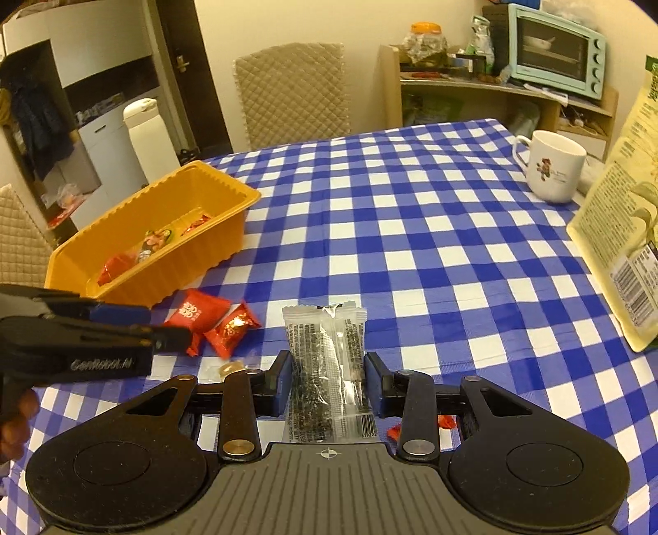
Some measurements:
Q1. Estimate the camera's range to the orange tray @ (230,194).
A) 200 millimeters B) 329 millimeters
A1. B

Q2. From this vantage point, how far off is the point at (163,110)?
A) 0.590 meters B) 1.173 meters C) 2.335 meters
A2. C

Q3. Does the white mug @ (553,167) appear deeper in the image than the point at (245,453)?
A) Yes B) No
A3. A

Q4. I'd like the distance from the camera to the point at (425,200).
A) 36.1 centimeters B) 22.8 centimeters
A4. A

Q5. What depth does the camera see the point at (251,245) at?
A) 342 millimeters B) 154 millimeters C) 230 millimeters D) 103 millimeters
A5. A

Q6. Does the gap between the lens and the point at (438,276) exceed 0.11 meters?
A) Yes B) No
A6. A

